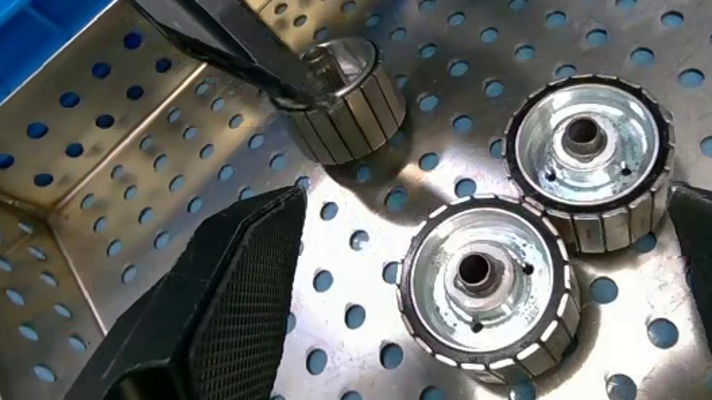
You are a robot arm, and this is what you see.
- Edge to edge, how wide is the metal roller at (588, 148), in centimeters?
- 4.2 cm
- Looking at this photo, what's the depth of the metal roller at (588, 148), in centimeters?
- 12.1 cm
